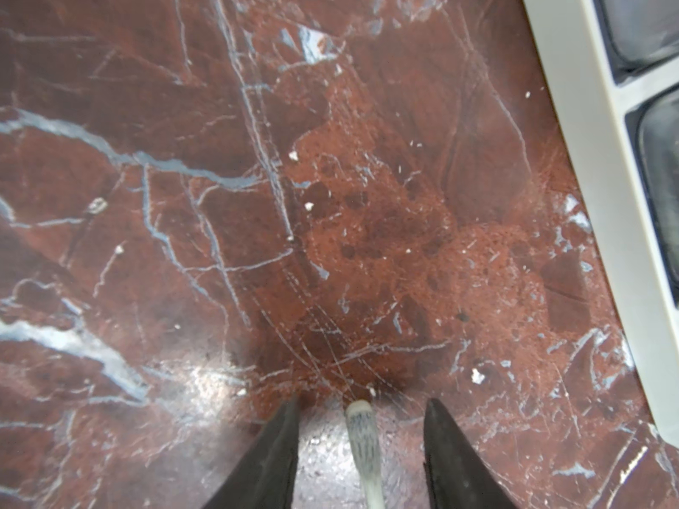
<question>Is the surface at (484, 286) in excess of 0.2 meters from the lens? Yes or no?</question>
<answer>no</answer>
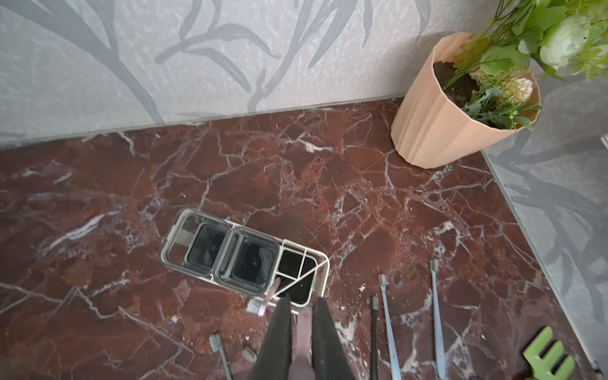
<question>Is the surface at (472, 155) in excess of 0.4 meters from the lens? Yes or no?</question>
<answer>yes</answer>
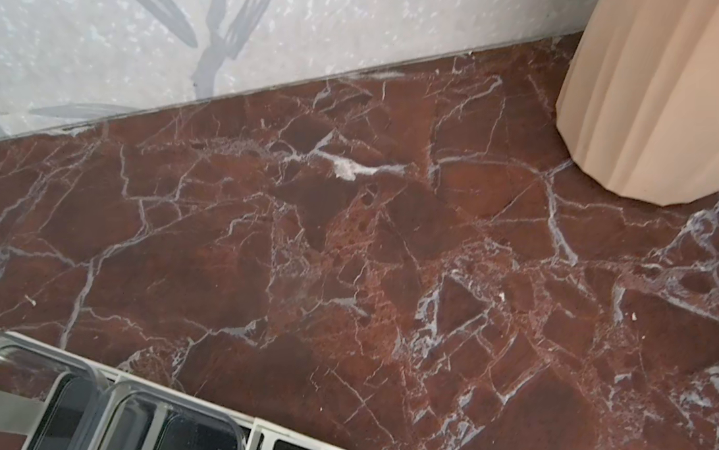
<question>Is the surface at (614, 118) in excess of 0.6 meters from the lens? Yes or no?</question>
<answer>no</answer>
